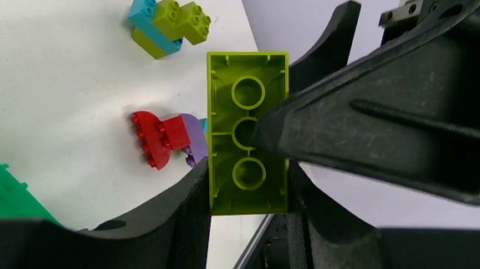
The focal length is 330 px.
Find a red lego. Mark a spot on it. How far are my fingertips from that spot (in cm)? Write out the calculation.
Where the fingertips would meet: at (250, 164), depth: about 14.9 cm
Red lego: at (161, 136), depth: about 33.2 cm
Ahead = object depth - fingertip depth = 33.2 - 14.9 = 18.3 cm
Right of the fingertips: about -9.8 cm
Down from the fingertips: about -0.7 cm
Distance = sqrt(ahead^2 + right^2 + down^2) = sqrt(18.3^2 + (-9.8)^2 + (-0.7)^2) = 20.8 cm
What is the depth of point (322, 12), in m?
0.626
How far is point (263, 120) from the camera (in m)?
0.104
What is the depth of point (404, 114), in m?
0.111
